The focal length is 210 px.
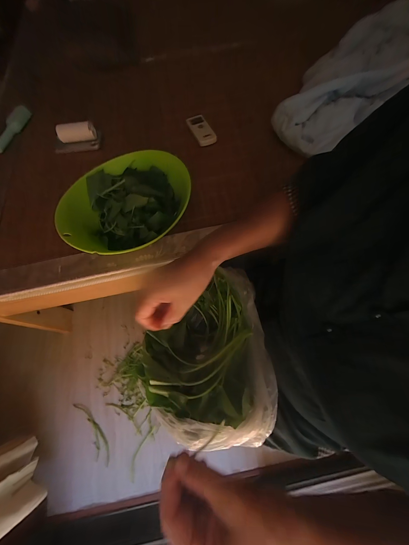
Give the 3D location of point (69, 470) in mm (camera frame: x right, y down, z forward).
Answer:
(-454, 668, 705)

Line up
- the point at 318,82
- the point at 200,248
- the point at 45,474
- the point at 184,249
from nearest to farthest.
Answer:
the point at 200,248 < the point at 184,249 < the point at 318,82 < the point at 45,474

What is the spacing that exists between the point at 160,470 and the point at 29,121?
4.403 ft

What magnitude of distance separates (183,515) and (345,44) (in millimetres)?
1114

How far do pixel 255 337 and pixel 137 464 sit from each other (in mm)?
730

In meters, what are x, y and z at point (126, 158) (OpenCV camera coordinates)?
(-0.192, -0.283, 0.515)

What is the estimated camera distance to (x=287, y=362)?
335 mm

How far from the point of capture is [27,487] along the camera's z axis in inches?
24.60

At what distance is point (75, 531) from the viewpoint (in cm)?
68.6

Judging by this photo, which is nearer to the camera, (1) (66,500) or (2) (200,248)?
(2) (200,248)

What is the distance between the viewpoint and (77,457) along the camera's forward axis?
72.2cm

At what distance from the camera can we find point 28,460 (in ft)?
2.173

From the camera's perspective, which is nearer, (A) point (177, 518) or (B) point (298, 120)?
(A) point (177, 518)

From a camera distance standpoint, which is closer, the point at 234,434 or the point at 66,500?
the point at 234,434

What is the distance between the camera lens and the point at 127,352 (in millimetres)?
879

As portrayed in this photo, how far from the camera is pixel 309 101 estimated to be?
0.570 meters

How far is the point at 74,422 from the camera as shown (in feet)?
2.602

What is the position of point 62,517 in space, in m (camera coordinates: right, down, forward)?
(-0.467, 0.806, 0.687)

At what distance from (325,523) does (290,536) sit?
0.034 m

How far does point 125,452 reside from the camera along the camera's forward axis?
74.4 centimetres

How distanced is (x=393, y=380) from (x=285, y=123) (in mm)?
644

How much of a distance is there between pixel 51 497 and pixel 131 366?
17.53 inches

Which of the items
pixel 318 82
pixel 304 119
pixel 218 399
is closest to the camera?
pixel 218 399
